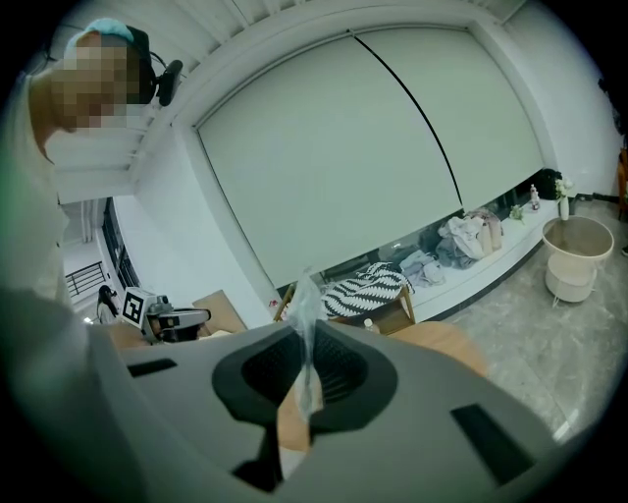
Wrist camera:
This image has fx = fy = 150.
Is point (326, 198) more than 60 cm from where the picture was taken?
Yes
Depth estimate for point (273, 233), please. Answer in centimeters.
120.7 cm
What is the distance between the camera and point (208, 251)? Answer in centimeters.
113.9 cm
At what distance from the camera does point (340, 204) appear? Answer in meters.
1.043 m
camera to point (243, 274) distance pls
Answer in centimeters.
111.6 cm
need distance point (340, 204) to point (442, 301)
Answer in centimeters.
107.6 cm
